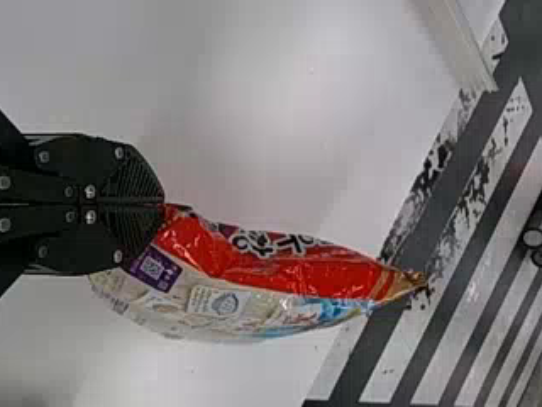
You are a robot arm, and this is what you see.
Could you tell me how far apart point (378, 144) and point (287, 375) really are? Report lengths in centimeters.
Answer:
32
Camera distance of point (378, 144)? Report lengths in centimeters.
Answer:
47
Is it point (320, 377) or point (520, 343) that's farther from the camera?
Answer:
point (520, 343)
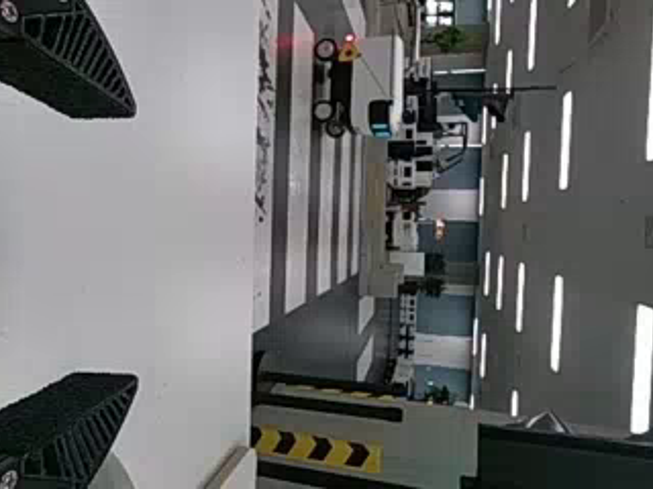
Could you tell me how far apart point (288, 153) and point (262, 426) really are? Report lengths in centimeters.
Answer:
180
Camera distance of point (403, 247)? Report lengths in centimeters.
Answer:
979
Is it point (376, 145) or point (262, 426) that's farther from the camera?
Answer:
point (376, 145)
